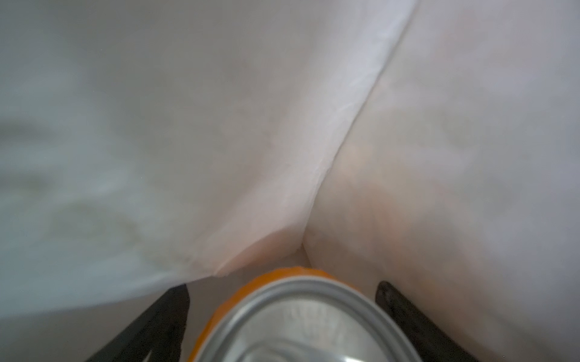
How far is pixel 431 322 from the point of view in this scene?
6.8cm

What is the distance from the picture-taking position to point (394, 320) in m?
0.079

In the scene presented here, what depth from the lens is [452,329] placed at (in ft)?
0.243

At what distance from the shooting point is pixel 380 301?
9.1 cm

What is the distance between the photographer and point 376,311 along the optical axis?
75 millimetres

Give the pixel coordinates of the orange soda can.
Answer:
(301, 316)

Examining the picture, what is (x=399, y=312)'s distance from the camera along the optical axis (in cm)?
7.6

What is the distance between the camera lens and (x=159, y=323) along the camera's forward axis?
73 millimetres

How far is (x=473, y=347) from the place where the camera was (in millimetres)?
69

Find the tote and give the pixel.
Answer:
[220,125]
